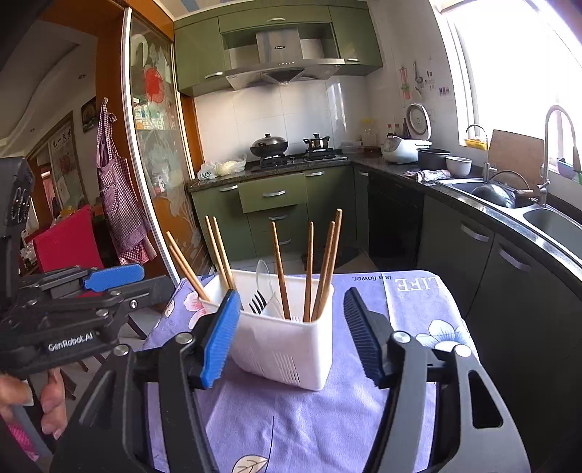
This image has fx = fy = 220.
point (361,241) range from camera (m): 1.77
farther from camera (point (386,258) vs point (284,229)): point (284,229)
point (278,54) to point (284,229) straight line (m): 1.50
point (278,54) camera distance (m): 1.37
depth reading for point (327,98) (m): 1.84
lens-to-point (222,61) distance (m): 1.31
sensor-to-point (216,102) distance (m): 1.77
